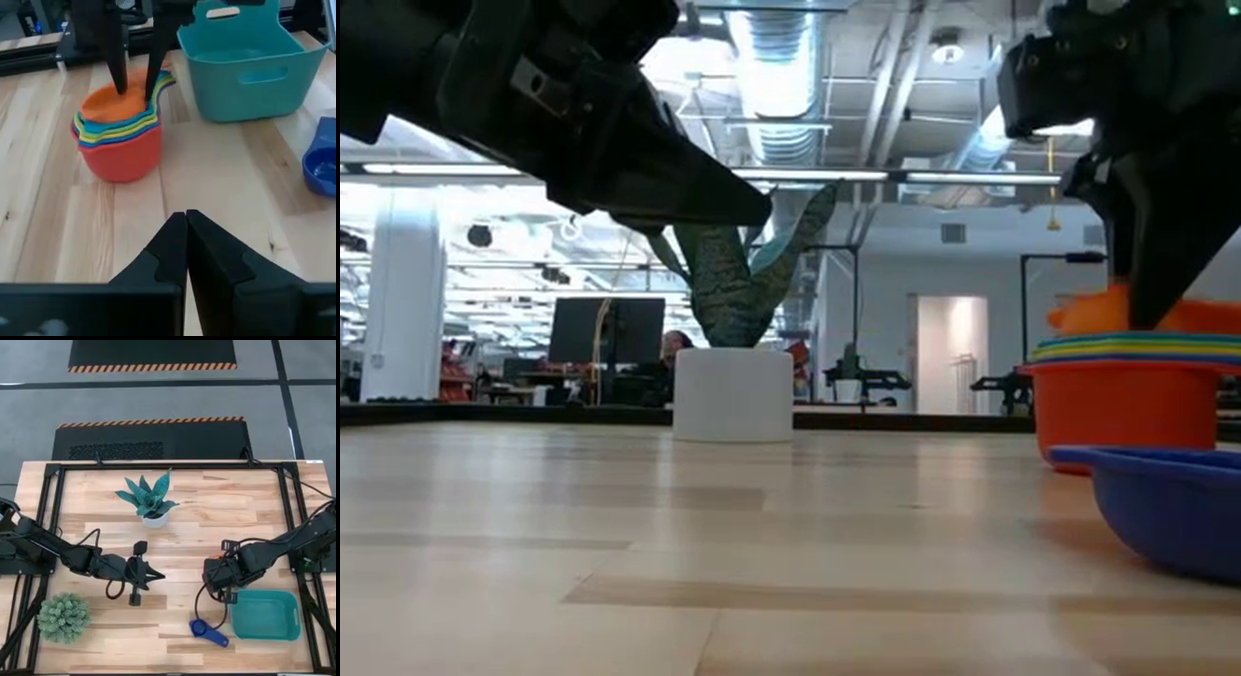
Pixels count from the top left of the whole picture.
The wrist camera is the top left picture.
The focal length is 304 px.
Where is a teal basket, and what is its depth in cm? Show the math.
Position in the image: (251, 69)
Endpoints: (187, 61), (321, 61)
Apparent size = 321 - 187 = 134 px
True size: about 12.7 cm
Distance from the camera = focal length * true size / apparent size = 304 * 12.7 / 134 = 28.8 cm
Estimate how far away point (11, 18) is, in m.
3.522
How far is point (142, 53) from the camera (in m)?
0.507
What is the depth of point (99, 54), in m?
0.489
